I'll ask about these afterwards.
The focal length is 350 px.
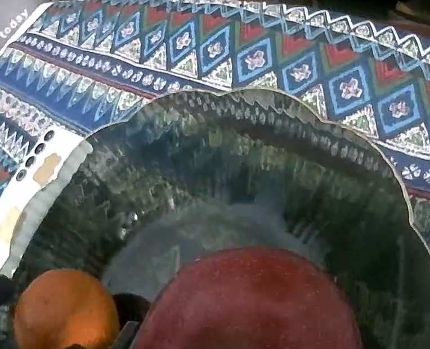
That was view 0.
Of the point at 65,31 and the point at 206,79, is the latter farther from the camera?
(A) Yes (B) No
B
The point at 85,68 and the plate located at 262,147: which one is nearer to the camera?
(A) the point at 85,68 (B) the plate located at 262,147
B
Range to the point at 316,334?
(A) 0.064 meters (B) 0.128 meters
A
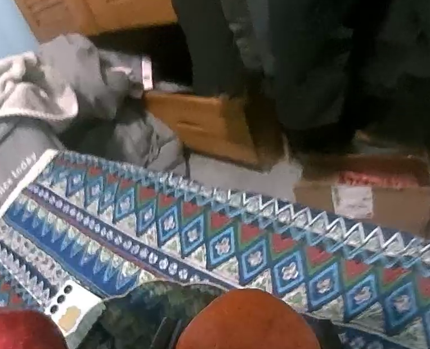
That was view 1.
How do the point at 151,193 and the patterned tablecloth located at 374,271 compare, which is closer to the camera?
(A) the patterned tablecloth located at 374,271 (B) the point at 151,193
A
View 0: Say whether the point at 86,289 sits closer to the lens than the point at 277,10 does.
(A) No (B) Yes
B
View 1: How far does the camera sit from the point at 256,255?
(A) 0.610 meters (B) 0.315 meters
B
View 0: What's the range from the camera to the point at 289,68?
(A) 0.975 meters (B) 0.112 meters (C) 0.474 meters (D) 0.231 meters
D
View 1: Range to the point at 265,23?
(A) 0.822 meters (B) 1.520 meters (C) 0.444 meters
C
